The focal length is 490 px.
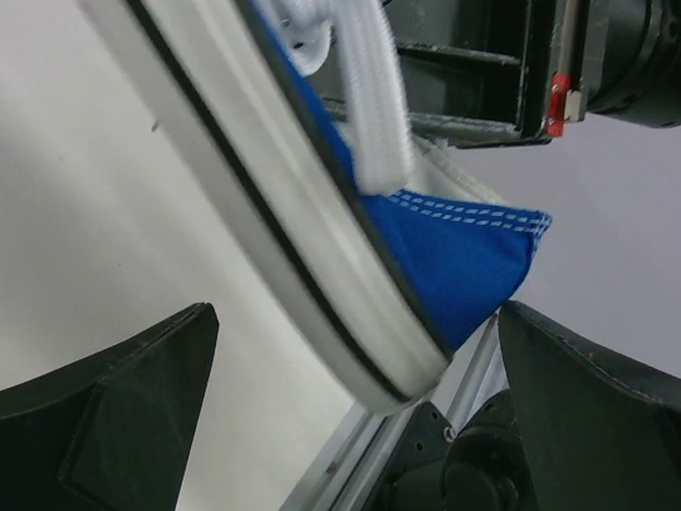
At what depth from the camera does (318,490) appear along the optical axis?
349mm

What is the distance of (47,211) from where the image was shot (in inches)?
12.50

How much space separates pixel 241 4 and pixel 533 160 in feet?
1.63

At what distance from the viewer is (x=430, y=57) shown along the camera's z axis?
15.5cm

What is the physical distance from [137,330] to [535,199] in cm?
42.9

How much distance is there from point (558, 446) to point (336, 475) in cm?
29.5

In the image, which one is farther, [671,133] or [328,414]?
[671,133]

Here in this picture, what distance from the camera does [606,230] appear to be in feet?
1.71

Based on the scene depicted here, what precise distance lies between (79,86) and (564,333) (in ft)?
1.32

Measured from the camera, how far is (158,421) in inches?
4.29

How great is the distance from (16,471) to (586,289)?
592mm

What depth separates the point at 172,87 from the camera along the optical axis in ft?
0.30

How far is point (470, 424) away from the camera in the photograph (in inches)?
12.30

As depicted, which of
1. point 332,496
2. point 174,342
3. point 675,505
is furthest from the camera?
point 332,496

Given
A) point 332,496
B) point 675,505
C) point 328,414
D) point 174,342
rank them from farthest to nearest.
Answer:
point 328,414 → point 332,496 → point 174,342 → point 675,505

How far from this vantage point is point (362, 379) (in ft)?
0.37

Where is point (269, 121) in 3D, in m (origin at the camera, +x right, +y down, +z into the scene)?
(-0.013, -0.025, 0.093)

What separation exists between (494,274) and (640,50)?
118 mm

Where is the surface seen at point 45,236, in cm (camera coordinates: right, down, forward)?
(-18.4, -1.2, 30.9)

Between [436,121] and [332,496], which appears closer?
[436,121]

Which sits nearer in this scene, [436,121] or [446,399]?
[436,121]

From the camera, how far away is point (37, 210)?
0.31 meters

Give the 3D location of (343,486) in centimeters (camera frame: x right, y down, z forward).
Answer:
(0.3, 17.3, 36.7)
